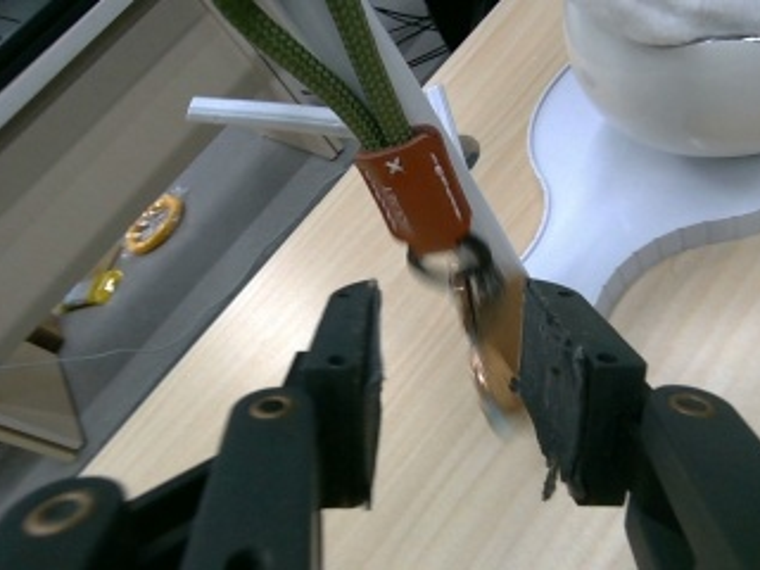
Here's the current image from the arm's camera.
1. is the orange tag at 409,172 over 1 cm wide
yes
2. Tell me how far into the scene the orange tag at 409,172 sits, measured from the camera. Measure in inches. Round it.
Maybe 5 in.
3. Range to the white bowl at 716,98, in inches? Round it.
7 in or so.
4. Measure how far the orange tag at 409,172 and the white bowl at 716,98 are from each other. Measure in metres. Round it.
The distance is about 0.12 m.
